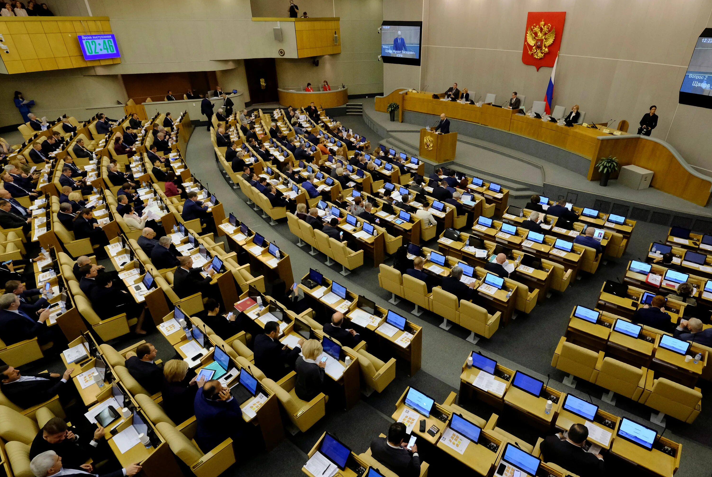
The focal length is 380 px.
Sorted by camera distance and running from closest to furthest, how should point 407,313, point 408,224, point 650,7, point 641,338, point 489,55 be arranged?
point 641,338, point 407,313, point 408,224, point 650,7, point 489,55

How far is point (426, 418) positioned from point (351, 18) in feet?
76.4

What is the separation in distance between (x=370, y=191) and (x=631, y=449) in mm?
8412

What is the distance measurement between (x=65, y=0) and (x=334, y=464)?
21.8 meters

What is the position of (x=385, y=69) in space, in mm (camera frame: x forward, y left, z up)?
(20965, -1606, 9347)

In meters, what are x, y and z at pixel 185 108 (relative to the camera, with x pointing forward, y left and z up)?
(18.77, 8.47, 6.42)

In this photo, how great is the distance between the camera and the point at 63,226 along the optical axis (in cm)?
805

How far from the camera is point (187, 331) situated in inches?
213

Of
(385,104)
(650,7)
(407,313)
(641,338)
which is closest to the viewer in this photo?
(641,338)

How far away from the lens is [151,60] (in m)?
18.0

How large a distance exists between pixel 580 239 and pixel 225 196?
965 centimetres

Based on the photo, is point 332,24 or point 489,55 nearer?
point 489,55

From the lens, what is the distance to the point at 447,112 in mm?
16493

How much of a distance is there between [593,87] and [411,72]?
9427 millimetres

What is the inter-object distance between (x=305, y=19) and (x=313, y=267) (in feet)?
55.4

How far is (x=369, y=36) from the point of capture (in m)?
22.9

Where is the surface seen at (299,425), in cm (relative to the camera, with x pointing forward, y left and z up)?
(454, 68, -224)

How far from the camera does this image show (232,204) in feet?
37.2

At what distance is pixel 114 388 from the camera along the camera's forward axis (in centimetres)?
445

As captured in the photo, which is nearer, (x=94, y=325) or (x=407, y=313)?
(x=94, y=325)

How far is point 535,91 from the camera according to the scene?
1473 cm

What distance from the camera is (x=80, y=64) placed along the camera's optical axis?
53.7ft

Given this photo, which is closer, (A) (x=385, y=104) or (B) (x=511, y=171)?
(B) (x=511, y=171)
